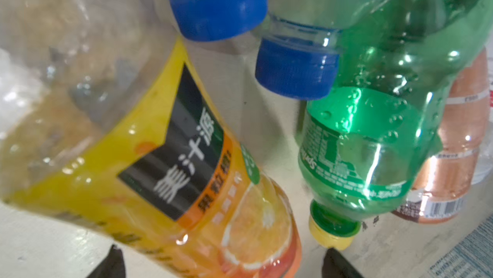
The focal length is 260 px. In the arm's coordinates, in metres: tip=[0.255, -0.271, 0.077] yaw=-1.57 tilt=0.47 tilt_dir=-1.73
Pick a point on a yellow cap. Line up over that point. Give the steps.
Yellow cap: at (324, 236)
Going straight down, the gripper lands at: (223, 253)
Offset right in the picture ~ 0.078 m
Offset up in the picture ~ -0.057 m, ignoring height (the point only appears above the landing spot because of the viewpoint)
Picture right, in the arm's axes = (cos(yaw), sin(yaw)) = (cos(-1.57), sin(-1.57)) = (0.001, -1.000)
Picture up, in the arm's axes = (-sin(yaw), cos(yaw)) = (1.000, 0.001)
Move = offset right * picture right + offset up * picture up = 0.078 * (0.001, -1.000) + (-0.057) * (1.000, 0.001) = (-0.057, -0.078) m
Goal = tip + move = (0.255, -0.271) + (-0.057, -0.078) = (0.198, -0.349) m
Distance to move = sqrt((-0.057)**2 + (-0.078)**2) = 0.097 m
Already lined up (within 0.02 m)? 0.097 >= 0.02, so no
